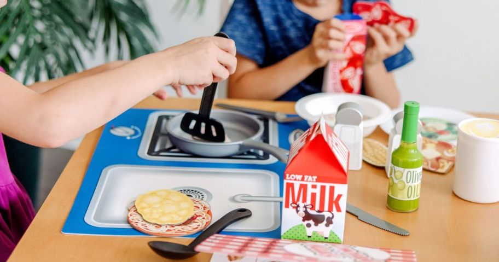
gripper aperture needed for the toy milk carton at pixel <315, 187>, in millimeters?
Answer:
~83mm.
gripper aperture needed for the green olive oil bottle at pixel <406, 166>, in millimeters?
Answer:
~45mm.
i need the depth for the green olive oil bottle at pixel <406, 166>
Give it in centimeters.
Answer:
~120.7cm.
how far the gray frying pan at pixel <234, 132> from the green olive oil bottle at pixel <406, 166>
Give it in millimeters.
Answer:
~400mm.
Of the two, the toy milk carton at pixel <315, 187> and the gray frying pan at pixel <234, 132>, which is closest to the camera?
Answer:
The toy milk carton.
